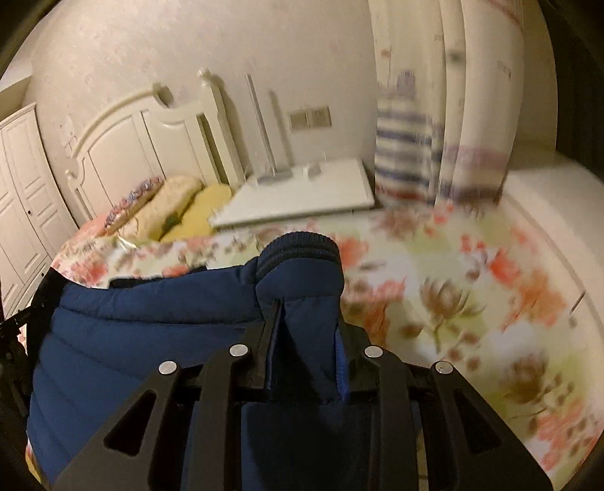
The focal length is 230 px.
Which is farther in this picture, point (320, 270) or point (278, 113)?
point (278, 113)

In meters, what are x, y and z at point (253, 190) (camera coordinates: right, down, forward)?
(-0.202, -0.237, 0.890)

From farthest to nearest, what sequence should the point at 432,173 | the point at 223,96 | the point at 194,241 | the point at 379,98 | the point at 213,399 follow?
the point at 223,96 → the point at 379,98 → the point at 432,173 → the point at 194,241 → the point at 213,399

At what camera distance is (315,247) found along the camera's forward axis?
0.433ft

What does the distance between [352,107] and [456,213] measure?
747mm

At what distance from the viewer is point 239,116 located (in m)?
0.870

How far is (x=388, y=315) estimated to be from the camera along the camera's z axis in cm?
19.8

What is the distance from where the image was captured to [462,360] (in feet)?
0.469

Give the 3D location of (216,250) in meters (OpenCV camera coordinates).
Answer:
(-0.133, 0.001, 0.340)

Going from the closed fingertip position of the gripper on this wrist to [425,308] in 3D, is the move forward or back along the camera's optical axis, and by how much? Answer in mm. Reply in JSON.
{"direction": "forward", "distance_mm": 63}

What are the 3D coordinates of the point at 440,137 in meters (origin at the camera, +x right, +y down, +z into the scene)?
(0.291, -0.241, 0.393)

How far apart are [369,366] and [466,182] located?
0.992 feet

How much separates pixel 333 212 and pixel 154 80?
3.576 ft

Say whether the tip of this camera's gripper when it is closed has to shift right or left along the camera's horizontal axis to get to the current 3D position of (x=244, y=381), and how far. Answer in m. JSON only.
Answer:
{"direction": "left", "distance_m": 0.020}

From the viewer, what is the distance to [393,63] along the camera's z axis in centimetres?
44.8

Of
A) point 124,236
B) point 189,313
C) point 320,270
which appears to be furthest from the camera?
point 124,236

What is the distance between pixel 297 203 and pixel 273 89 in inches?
20.80

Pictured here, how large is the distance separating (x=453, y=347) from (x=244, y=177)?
105.9cm

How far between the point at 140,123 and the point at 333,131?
0.974m

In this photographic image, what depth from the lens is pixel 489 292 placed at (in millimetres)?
180

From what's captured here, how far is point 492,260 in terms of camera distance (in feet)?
0.679

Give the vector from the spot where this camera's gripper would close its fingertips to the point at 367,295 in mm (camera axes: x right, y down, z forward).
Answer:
(61, 8, 92)

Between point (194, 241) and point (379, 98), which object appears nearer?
point (194, 241)

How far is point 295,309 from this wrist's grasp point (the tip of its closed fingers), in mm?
19

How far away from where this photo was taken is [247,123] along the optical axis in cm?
88.9

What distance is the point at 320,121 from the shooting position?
863mm

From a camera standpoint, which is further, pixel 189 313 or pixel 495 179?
pixel 495 179
